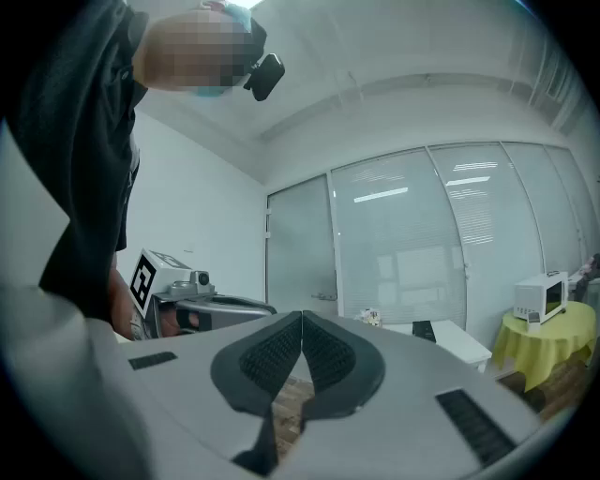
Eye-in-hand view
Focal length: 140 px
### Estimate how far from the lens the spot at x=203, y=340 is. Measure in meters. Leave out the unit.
0.06

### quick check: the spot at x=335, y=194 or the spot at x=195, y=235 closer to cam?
spot at x=195, y=235

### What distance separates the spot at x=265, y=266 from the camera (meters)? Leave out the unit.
1.76

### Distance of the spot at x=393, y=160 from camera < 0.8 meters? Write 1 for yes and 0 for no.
0

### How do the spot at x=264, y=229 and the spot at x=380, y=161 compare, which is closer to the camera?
spot at x=380, y=161

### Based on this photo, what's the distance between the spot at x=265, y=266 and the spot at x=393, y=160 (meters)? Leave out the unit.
1.89

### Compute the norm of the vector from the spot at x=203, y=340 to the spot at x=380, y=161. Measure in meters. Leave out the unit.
1.71

